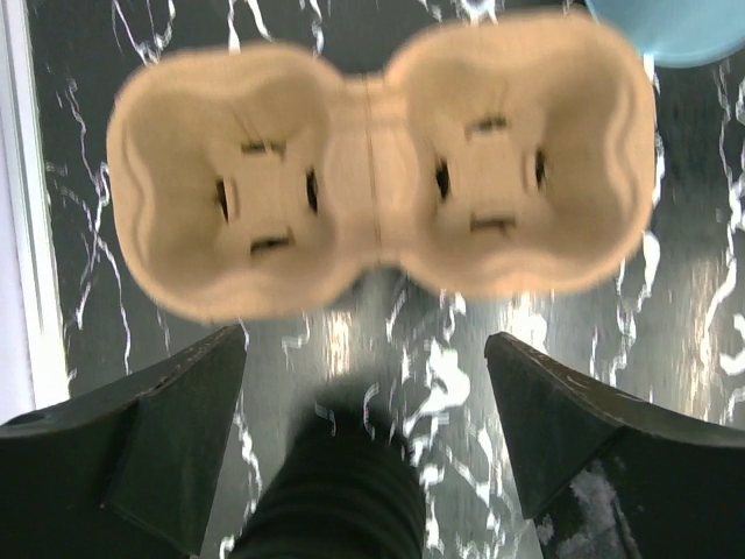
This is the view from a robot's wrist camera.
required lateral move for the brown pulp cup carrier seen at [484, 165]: right
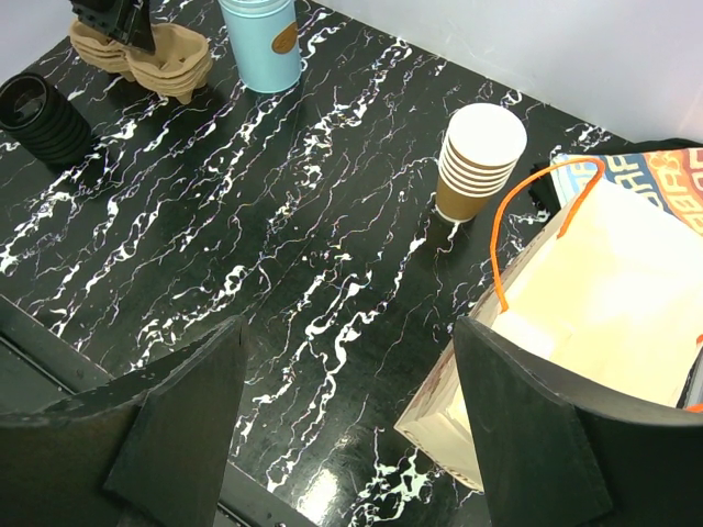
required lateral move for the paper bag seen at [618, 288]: right
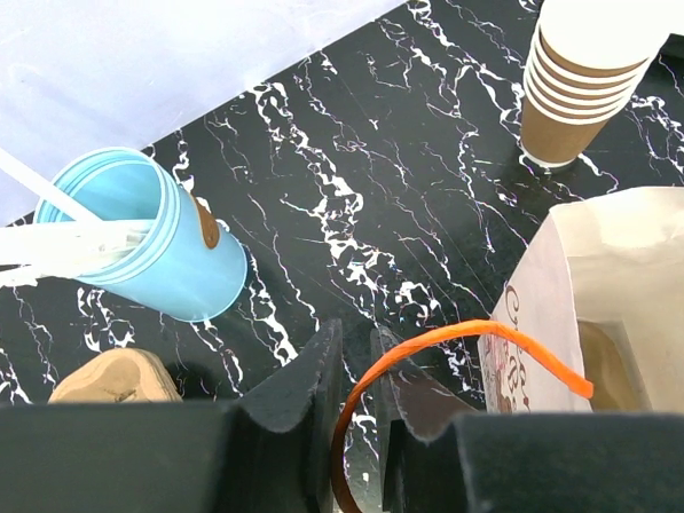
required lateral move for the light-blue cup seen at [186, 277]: left
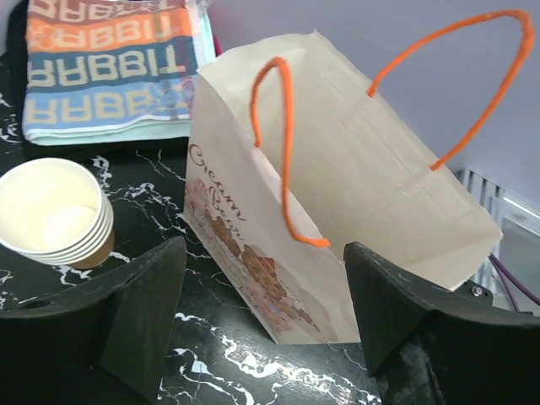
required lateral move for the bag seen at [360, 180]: right
